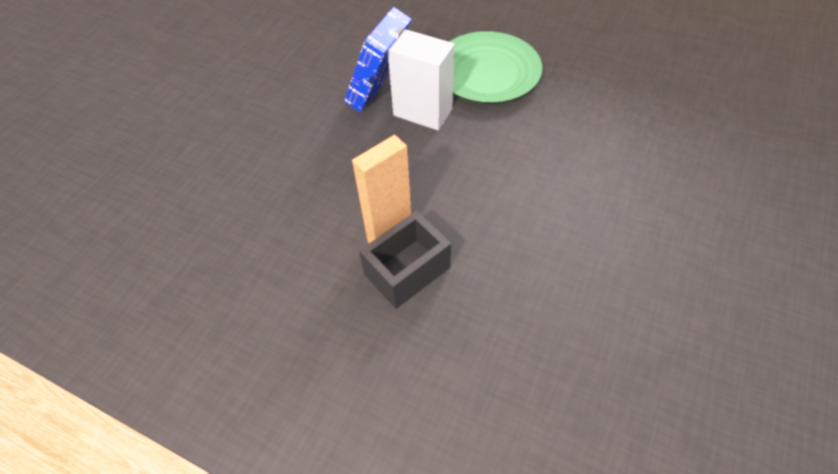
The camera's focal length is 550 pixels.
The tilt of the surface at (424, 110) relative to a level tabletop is 90 degrees.
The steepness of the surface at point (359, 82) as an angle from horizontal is 90 degrees.
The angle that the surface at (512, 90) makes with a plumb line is 67 degrees.
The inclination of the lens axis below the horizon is 56 degrees.
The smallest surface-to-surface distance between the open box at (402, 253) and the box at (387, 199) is 1 cm.
